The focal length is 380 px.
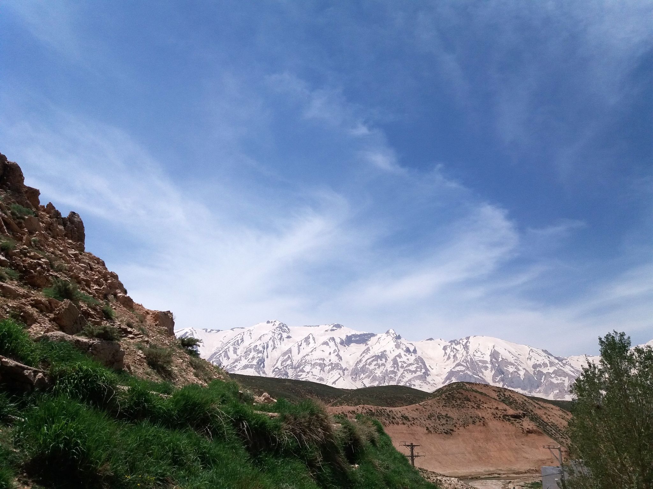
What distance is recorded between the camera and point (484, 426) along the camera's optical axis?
6456cm

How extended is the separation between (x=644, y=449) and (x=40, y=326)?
17.9 m

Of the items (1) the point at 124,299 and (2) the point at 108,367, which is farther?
(1) the point at 124,299

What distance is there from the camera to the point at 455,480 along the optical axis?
23.9 meters

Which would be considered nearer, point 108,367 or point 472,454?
point 108,367

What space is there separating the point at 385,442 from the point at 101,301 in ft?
38.3

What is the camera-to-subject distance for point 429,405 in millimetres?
70062

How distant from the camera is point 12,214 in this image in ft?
41.4

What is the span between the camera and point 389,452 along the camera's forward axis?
13875 mm

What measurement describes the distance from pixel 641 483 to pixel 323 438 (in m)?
11.0

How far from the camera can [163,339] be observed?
14.9m

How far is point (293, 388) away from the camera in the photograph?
73750mm

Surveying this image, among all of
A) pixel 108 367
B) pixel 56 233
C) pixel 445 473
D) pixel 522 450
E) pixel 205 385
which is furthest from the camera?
pixel 522 450

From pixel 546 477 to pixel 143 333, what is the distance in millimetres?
35607

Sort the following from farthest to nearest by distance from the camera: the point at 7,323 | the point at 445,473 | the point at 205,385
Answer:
the point at 445,473
the point at 205,385
the point at 7,323

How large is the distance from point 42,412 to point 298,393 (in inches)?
2670

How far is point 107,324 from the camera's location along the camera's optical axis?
11148mm

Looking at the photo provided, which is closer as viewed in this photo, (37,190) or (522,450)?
(37,190)

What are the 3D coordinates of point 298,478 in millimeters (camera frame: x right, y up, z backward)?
(-534, -4436, -7254)

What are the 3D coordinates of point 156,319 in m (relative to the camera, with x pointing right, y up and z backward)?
(-7.49, -3.33, -16.92)

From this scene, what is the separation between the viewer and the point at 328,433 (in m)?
9.28

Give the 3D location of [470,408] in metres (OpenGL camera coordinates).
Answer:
(26.08, -29.84, -69.62)

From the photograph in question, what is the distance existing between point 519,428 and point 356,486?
6889 cm
